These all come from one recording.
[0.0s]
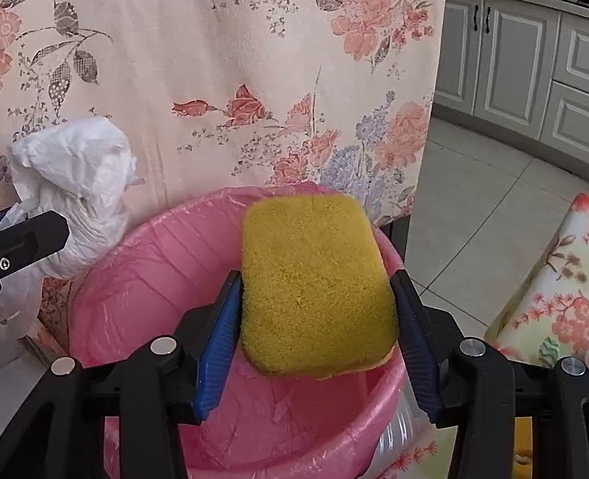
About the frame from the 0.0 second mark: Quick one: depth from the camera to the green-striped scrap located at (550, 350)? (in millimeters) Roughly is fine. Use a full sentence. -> The distance from the camera to the green-striped scrap located at (550, 350) is 203mm.
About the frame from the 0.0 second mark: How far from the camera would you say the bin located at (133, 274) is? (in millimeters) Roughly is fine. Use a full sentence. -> The distance between the lens and the bin located at (133, 274) is 278mm.
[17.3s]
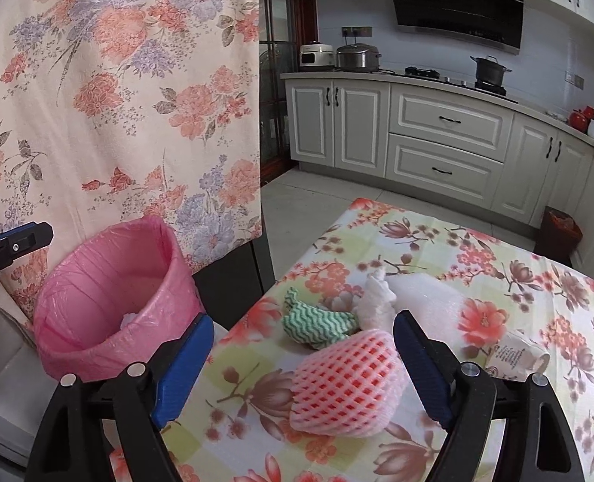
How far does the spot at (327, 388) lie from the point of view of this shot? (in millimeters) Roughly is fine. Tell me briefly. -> The depth of the spot at (327, 388) is 169mm.
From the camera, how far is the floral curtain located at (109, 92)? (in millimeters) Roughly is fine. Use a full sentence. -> Looking through the camera, the floral curtain located at (109, 92) is about 284mm away.
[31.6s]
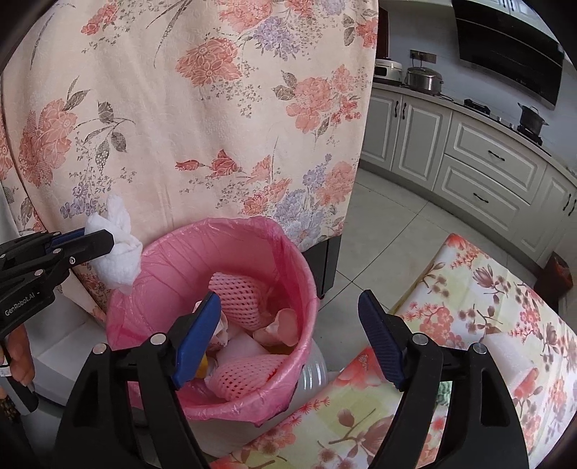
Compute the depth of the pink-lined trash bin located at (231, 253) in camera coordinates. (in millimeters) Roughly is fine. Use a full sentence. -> In camera coordinates, the pink-lined trash bin located at (231, 253) has a depth of 309mm.
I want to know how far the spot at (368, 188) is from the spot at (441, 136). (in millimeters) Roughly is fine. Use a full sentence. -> Measured in 3D, the distance from the spot at (368, 188) to the spot at (441, 136) is 704mm.
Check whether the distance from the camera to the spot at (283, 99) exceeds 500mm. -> no
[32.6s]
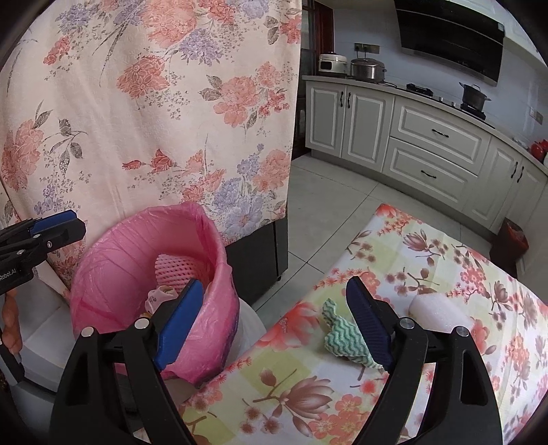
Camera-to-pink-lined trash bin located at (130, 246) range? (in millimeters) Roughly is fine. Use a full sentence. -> The depth at the pink-lined trash bin located at (130, 246) is 295mm.
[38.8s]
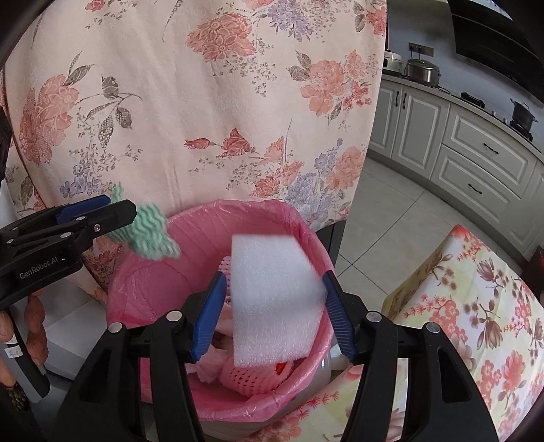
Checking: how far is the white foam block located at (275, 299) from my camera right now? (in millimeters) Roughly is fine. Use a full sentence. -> The camera sees the white foam block located at (275, 299) at a depth of 98mm.
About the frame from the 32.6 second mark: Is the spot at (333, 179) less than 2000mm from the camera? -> yes
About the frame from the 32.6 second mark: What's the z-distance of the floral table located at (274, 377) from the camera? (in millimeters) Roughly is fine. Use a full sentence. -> From the look of it, the floral table located at (274, 377) is 185mm from the camera.
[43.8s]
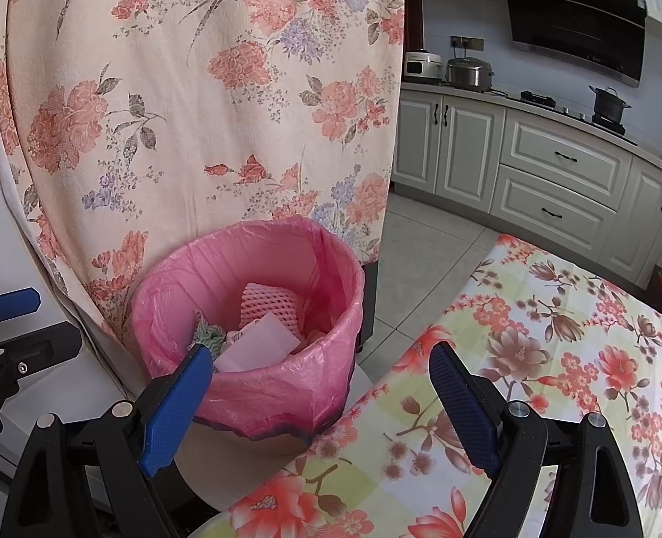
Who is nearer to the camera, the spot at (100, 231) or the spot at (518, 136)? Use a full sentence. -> When the spot at (100, 231) and the spot at (518, 136) are compared by distance to the camera, the closer is the spot at (100, 231).
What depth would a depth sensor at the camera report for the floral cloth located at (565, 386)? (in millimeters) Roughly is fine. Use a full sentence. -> Measured from the camera, the floral cloth located at (565, 386) is 234mm away.
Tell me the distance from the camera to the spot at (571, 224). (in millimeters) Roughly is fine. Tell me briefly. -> The spot at (571, 224) lies at roughly 1225mm from the camera.
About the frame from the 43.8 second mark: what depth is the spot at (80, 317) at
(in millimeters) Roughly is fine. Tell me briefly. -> The camera is separated from the spot at (80, 317) by 281mm.
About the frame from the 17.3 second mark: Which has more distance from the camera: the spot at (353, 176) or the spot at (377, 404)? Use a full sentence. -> Of the spot at (377, 404) and the spot at (353, 176), the more remote from the camera is the spot at (353, 176).
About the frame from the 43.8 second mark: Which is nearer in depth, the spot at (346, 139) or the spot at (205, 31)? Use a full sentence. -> The spot at (346, 139) and the spot at (205, 31) differ in depth, and the closer of them is the spot at (205, 31).
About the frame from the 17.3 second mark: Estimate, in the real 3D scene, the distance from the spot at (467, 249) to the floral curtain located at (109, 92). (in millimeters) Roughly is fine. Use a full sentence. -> Going straight from the spot at (467, 249) to the floral curtain located at (109, 92) covers 605mm.
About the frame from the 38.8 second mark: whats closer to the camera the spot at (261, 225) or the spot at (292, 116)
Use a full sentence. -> Between the spot at (292, 116) and the spot at (261, 225), the nearer to the camera turns out to be the spot at (261, 225).
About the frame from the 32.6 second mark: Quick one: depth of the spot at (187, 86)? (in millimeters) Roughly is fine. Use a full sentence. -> From where the picture was taken, the spot at (187, 86) is about 279mm away.
